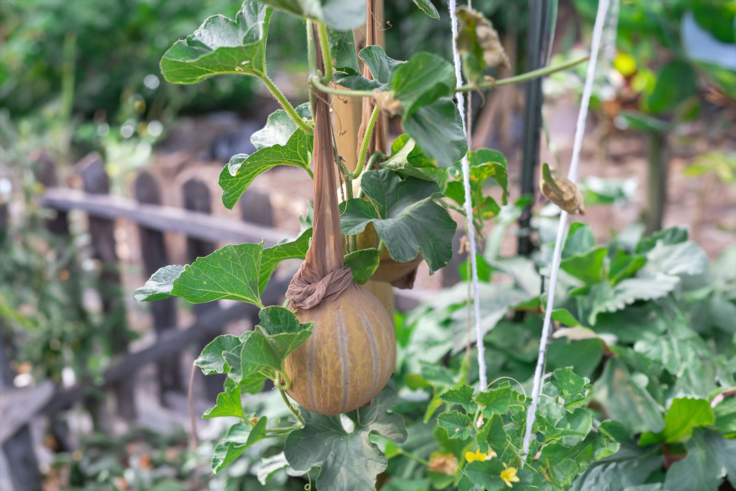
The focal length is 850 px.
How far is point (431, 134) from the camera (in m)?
0.92
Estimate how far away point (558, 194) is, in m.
1.07
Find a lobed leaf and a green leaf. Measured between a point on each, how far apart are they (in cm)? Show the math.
Lobed leaf: at (402, 218), depth ≈ 108.4 cm
Green leaf: at (210, 277), depth ≈ 106.3 cm
Gap across the image ≈ 25.2 cm
Depth gap = 108.4 − 106.3 = 2.1 cm
Distance = √(gap across the image² + depth gap²) = √(25.2² + 2.1²) = 25.3 cm
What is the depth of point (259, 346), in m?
0.98
